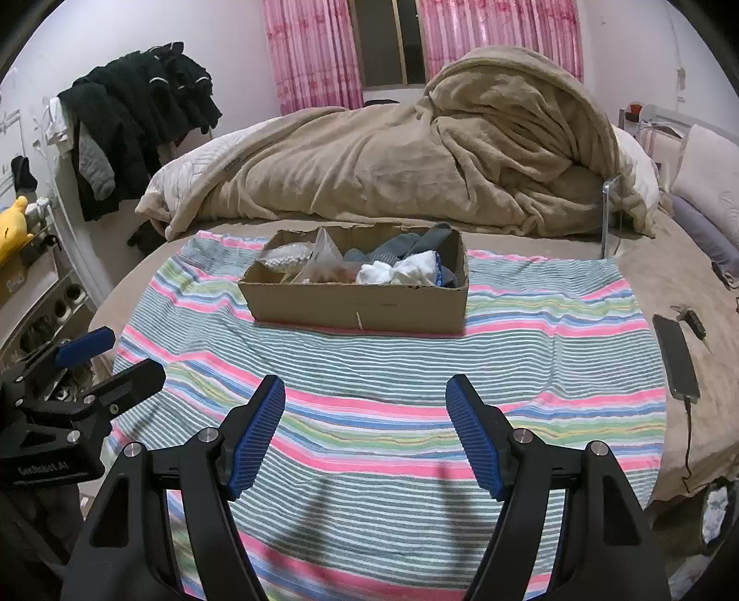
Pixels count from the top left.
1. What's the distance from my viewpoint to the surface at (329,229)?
0.380 metres
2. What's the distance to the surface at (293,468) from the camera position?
0.179 metres
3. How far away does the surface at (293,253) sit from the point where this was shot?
0.323 metres
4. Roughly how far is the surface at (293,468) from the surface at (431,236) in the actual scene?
0.288 metres
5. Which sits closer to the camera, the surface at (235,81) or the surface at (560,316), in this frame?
the surface at (560,316)
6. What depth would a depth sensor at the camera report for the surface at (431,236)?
0.335 metres
